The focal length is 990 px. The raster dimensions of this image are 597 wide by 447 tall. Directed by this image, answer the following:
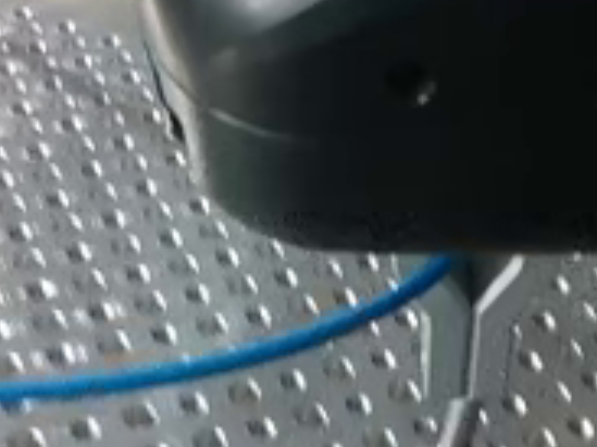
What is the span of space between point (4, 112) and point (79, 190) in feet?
0.18

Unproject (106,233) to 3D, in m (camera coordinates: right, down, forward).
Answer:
(-0.060, 0.003, 0.321)

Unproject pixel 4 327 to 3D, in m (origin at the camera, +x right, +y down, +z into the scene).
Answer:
(-0.082, 0.030, 0.286)

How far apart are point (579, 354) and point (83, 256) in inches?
6.14

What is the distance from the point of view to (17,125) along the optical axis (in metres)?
0.36

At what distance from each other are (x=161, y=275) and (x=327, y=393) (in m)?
0.07

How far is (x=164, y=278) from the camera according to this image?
0.30 meters

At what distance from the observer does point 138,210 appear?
1.089 feet

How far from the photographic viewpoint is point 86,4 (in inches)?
17.40

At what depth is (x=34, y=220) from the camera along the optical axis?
324mm

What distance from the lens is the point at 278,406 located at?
0.874 feet

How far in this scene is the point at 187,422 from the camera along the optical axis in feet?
0.85

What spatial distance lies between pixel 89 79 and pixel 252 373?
0.546ft

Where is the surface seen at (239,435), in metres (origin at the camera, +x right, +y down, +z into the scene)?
(-0.016, 0.055, 0.258)

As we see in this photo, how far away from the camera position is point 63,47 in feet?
1.36

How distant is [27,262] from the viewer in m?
0.31
